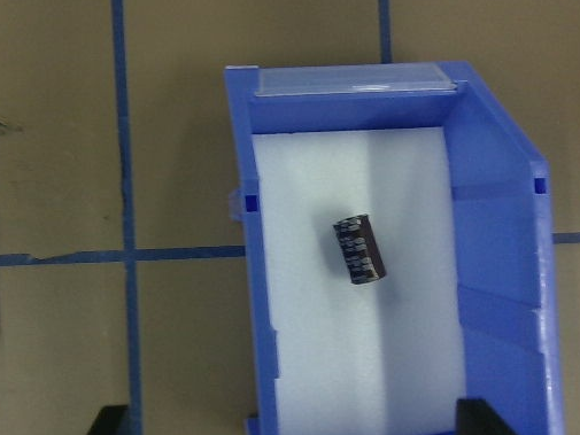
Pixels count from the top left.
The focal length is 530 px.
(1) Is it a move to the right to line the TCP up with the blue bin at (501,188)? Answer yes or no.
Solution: Yes.
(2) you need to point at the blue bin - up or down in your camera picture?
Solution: Up.
